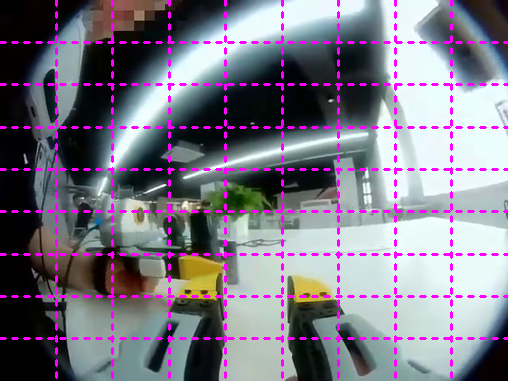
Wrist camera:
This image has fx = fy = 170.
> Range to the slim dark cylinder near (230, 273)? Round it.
0.3 metres.
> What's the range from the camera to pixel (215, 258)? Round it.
0.2 metres.
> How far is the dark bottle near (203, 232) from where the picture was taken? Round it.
0.2 metres.
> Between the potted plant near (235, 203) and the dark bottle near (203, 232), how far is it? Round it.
0.7 metres.
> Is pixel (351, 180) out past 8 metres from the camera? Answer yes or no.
No.
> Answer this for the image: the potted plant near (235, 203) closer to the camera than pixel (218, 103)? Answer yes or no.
Yes.
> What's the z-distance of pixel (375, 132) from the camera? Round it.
3.1 metres.
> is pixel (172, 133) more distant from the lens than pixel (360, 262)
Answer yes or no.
Yes.
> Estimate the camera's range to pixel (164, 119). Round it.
2.5 metres.
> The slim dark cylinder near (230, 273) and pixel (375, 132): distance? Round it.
4.3 metres.
